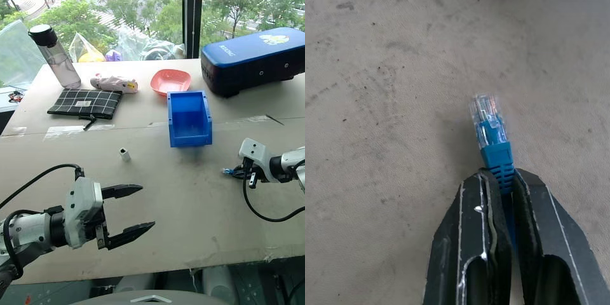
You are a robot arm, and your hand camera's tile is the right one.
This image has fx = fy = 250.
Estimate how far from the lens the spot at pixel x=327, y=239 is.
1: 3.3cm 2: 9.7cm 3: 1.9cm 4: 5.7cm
2: 9.7cm
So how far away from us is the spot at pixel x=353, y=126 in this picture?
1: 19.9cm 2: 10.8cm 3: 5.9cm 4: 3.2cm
2: 10.8cm
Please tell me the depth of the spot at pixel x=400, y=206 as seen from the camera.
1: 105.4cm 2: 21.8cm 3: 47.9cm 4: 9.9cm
4: 9.9cm
